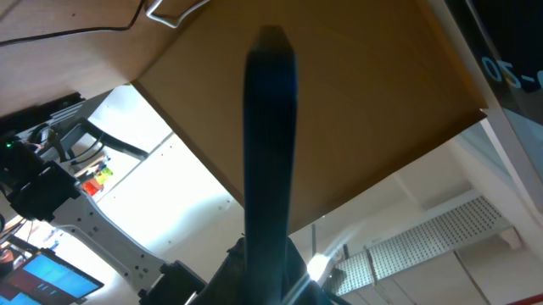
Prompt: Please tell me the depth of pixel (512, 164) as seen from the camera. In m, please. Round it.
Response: 0.9 meters

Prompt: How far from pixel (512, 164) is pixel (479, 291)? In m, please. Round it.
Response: 1.8 meters

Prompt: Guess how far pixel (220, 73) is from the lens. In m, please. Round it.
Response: 0.9 meters

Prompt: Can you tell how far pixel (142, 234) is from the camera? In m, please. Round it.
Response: 3.4 meters

